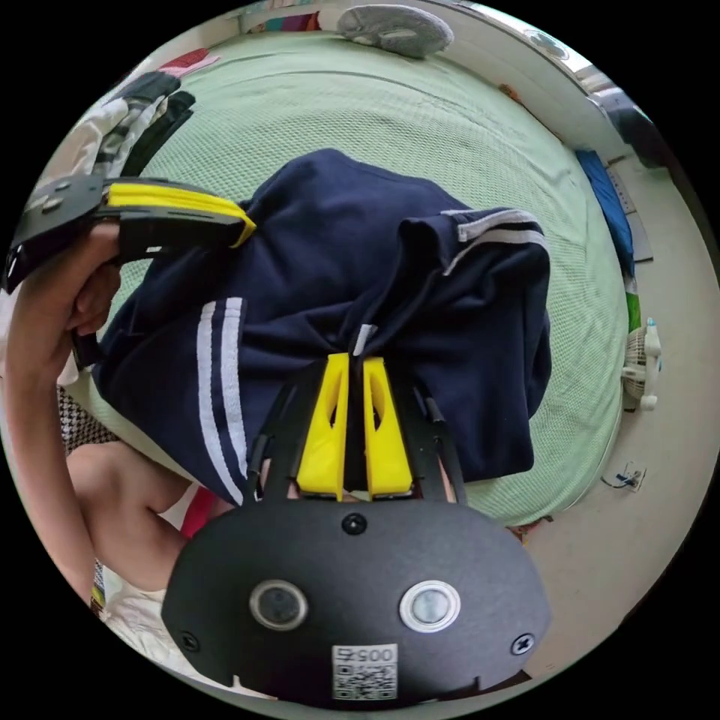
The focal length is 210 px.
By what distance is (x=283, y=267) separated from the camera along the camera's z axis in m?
0.151

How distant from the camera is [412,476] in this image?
6.4 centimetres

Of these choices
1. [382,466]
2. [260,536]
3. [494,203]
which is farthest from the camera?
[494,203]

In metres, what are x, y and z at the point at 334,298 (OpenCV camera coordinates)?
(-0.022, -0.050, 0.157)

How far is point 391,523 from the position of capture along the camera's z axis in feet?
0.146

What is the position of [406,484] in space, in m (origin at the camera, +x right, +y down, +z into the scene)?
(0.014, 0.039, 0.061)

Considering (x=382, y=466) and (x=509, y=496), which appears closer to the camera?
(x=382, y=466)

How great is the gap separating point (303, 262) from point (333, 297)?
0.125ft

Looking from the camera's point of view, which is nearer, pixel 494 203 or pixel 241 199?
pixel 241 199

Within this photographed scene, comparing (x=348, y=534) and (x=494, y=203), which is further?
(x=494, y=203)

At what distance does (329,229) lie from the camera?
0.492 feet

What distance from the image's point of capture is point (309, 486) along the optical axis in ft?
0.197

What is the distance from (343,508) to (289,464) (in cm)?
2.7

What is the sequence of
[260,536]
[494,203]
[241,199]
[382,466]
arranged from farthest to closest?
[494,203]
[241,199]
[382,466]
[260,536]

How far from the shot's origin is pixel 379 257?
0.153m

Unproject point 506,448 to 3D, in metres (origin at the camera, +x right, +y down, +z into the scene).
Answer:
(0.139, 0.082, 0.165)

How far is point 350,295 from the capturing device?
0.158m

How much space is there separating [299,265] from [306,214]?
4.8 cm

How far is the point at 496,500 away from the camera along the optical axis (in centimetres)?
22.4

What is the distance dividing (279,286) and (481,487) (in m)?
0.306

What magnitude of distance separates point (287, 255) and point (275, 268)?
15mm

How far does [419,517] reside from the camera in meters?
0.046

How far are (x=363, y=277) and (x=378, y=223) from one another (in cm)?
5.1
